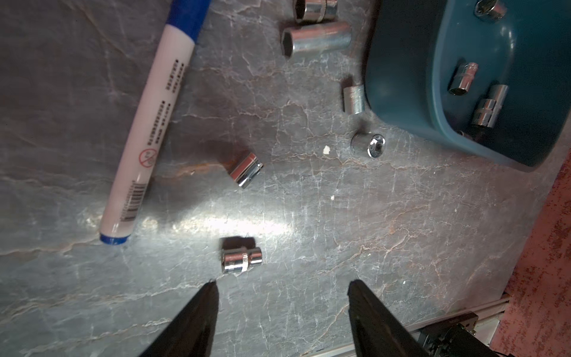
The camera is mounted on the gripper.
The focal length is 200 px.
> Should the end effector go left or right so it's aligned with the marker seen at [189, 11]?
left
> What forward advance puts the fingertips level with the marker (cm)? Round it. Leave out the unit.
6
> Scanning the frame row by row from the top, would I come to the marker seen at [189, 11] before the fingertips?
yes
